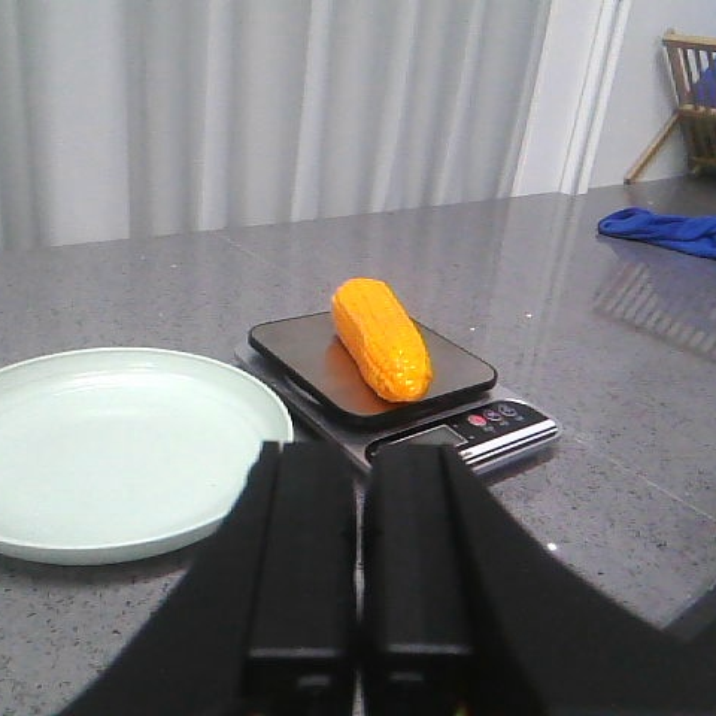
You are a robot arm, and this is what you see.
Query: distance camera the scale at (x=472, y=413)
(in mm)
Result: ~467 mm
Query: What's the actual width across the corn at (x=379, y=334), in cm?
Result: ~4.5 cm
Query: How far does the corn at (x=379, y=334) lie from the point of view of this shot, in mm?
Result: ~462 mm
